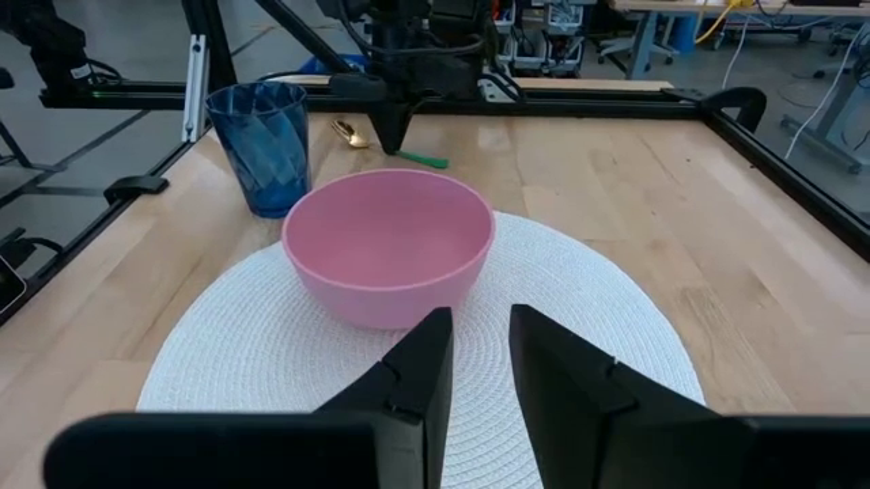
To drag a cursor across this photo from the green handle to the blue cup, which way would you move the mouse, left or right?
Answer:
left
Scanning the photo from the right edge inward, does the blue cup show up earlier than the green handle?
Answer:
no
